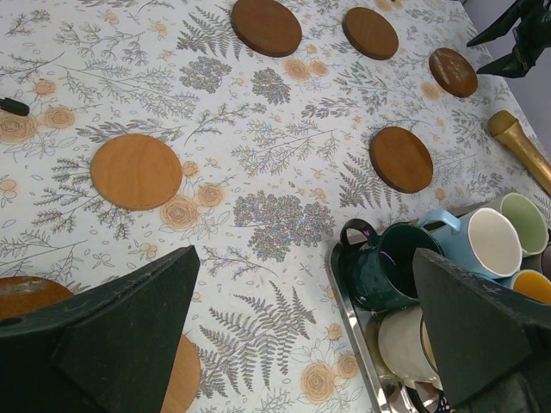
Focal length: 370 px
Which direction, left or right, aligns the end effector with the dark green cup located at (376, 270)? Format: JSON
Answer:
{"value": "right"}
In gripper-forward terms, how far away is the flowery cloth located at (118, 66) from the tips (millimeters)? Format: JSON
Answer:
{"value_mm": 333}
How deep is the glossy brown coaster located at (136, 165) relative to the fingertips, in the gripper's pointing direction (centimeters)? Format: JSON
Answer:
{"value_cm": 21.2}
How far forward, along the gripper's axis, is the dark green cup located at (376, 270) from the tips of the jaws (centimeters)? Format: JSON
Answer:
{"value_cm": 12.0}
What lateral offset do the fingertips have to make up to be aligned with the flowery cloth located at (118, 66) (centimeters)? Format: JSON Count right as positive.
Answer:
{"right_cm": -22.7}
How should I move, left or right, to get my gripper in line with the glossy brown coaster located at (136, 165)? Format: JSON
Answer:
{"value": "left"}
